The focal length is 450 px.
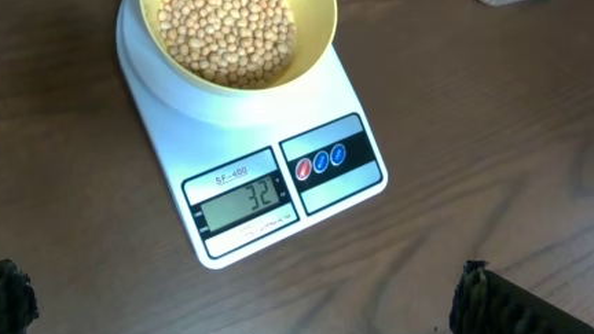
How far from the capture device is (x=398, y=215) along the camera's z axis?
1.165ft

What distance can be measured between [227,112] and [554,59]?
0.336 meters

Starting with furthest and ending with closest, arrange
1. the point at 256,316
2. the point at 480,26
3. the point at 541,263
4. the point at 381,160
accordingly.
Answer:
the point at 480,26, the point at 541,263, the point at 381,160, the point at 256,316

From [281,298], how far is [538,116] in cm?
28.5

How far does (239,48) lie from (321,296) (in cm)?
17.9

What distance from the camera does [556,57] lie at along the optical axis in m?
0.443

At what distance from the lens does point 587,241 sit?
1.352 feet

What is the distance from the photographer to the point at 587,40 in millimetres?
462

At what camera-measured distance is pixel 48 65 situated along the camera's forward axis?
0.939 feet

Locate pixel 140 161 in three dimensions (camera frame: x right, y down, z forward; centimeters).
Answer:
(-10.7, -0.4, 29.7)

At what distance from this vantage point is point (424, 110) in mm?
382

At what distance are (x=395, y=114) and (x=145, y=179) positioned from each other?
0.668 ft

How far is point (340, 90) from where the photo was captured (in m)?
0.332

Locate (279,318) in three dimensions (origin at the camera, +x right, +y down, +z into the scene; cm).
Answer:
(-1.3, 10.2, 31.1)

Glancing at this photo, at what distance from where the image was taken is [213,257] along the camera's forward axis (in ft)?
0.943

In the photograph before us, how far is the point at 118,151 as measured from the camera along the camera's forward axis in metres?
0.293

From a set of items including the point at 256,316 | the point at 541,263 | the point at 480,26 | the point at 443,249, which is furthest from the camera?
the point at 480,26

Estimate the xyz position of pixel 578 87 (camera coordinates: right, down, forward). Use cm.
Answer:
(26.2, -7.6, 44.4)

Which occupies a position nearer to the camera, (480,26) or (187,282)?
(187,282)

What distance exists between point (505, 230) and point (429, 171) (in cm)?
8.0

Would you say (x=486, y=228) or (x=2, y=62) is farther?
(x=486, y=228)

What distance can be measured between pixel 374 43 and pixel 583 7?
0.810 ft
